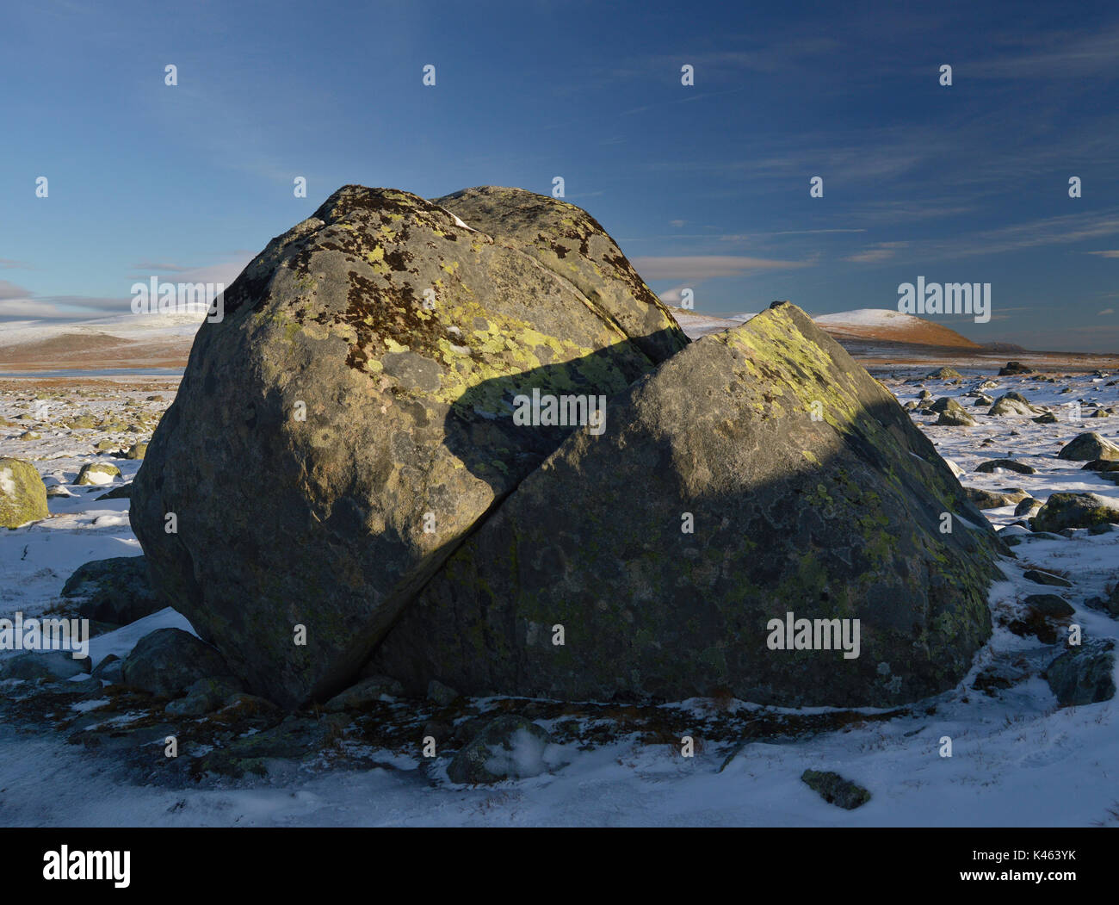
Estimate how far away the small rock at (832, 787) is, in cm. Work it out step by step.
Edge pixels: (803, 772), (865, 803)
True span ≈ 35.0 cm
Apparent span = √((865 - 803)² + (803 - 772)²) = 69 px
Focal length ≈ 740 px
Depth = focal length · true span / apparent span = 740 · 35.0 / 69 = 375.4 cm
